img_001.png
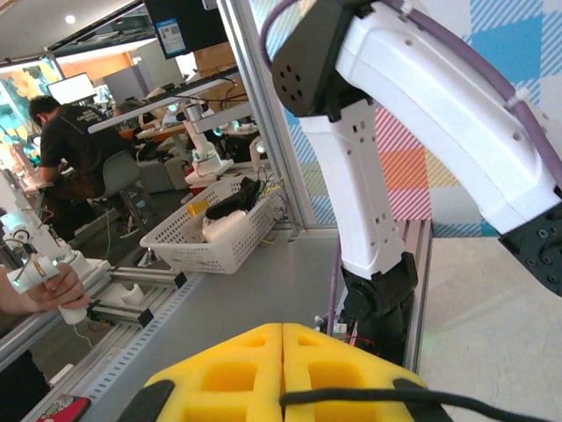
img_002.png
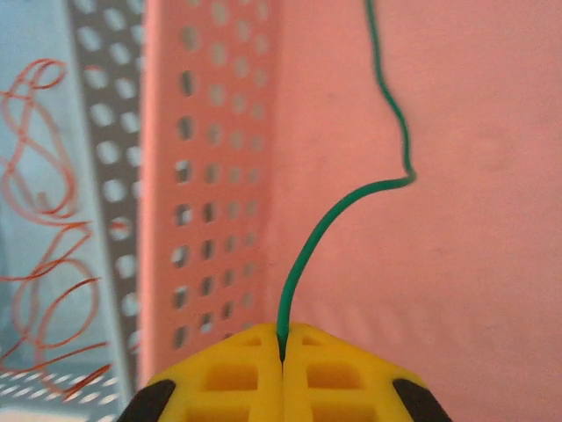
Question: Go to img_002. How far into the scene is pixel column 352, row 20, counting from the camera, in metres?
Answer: 0.15 metres

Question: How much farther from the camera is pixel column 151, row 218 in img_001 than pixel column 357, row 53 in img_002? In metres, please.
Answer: 3.00 metres

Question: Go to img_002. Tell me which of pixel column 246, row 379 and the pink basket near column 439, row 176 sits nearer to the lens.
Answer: pixel column 246, row 379

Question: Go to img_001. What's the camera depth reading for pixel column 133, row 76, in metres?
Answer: 4.35 metres

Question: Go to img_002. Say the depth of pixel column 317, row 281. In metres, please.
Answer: 0.17 metres

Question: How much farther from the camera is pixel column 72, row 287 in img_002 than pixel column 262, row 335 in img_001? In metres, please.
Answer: 0.15 metres

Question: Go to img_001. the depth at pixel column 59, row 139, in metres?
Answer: 2.29 metres

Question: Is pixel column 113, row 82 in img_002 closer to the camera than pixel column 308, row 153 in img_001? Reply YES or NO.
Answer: YES

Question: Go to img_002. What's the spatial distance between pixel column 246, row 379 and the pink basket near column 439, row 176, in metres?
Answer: 0.12 metres

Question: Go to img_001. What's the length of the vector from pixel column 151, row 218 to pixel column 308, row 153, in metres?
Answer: 2.70 metres

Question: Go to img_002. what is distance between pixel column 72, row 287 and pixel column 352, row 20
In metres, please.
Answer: 0.24 metres

